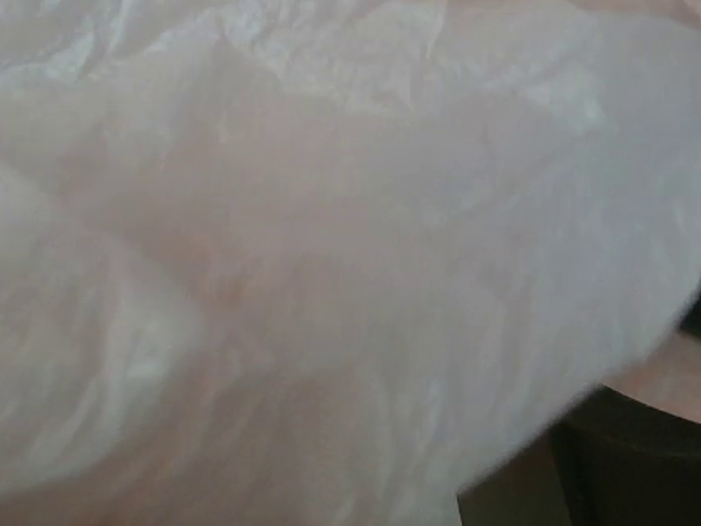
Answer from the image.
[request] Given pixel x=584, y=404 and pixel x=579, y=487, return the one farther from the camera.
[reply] Between pixel x=584, y=404 and pixel x=579, y=487, the greater distance from the camera belongs to pixel x=584, y=404.
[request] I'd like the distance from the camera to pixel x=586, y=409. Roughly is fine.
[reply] Seen from the camera, pixel x=586, y=409 lies at a depth of 3 inches.
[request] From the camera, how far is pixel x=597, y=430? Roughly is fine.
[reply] Measured from the camera, pixel x=597, y=430 is 3 inches away.
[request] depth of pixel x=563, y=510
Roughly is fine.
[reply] From where the picture was taken, pixel x=563, y=510 is about 3 inches away.
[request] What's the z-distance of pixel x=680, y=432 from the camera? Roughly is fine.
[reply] Pixel x=680, y=432 appears at a camera distance of 3 inches.
